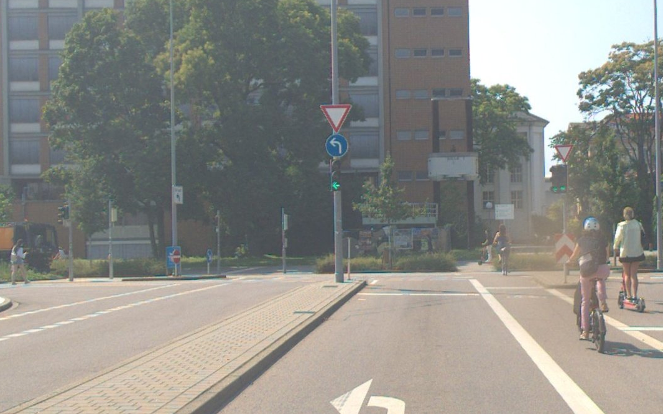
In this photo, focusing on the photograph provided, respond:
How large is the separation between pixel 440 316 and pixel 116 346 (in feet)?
19.5

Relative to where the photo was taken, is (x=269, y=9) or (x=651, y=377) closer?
(x=651, y=377)

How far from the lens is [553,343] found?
44.0 feet

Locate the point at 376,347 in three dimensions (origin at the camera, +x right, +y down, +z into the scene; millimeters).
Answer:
(574, 1725, 12892)

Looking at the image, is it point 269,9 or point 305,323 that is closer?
point 305,323

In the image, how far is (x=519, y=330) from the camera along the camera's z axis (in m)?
15.1

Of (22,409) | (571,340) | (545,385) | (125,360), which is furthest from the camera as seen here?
(571,340)

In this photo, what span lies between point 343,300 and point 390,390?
10846mm

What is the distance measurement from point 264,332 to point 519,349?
11.8 feet

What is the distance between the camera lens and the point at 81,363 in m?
12.2

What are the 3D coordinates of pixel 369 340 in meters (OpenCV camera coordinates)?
(0.53, 1.75, 13.80)

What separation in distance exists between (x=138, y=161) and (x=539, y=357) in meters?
53.6

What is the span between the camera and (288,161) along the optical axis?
2717 inches

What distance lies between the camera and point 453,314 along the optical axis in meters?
17.8

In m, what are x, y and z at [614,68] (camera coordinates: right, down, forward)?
(22.18, -10.45, 77.26)

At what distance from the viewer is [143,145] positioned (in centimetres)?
6453

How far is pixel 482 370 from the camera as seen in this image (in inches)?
429

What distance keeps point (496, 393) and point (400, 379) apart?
1243 millimetres

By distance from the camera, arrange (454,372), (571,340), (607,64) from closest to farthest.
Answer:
(454,372), (571,340), (607,64)

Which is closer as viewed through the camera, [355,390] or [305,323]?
[355,390]

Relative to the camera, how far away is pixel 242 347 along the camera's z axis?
39.2 ft

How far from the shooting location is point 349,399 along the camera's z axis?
9124mm

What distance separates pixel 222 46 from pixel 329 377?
5734cm
